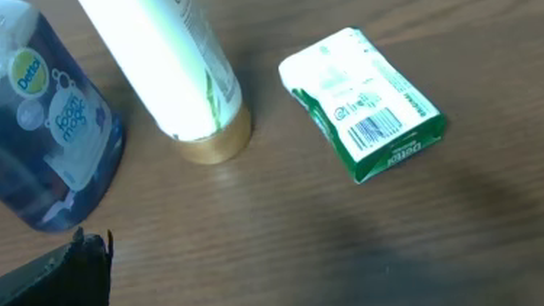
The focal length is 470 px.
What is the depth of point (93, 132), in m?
0.255
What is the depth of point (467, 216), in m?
0.227
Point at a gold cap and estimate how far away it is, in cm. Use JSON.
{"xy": [208, 151], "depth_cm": 25.8}
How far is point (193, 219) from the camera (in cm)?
24.6
